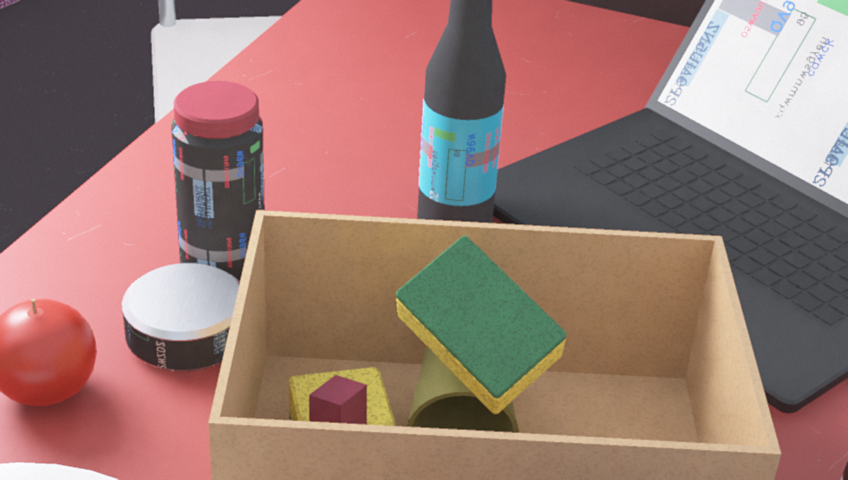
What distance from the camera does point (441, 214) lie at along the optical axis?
3.408 feet

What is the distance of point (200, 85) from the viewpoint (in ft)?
3.104

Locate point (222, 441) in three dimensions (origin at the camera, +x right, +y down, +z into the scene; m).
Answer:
(-0.106, 0.106, 0.713)

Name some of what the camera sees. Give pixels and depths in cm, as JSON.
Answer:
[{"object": "sponge", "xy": [480, 324], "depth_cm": 78.9}, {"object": "can", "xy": [180, 316], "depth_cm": 91.2}]

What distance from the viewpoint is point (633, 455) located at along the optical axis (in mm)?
712

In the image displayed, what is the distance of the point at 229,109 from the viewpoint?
36.25 inches

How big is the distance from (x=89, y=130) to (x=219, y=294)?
2.155 meters

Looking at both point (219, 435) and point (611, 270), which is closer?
point (219, 435)

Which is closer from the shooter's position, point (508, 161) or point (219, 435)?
point (219, 435)

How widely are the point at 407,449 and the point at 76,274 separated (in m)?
0.390

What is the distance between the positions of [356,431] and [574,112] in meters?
0.602

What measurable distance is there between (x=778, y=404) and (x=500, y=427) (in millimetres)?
200

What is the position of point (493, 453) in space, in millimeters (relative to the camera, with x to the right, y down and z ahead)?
(37, 113, 713)

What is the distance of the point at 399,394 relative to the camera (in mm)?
907

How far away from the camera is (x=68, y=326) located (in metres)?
0.859

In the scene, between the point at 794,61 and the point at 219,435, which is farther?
the point at 794,61

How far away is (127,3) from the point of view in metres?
3.515

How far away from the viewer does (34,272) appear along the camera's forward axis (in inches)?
39.41
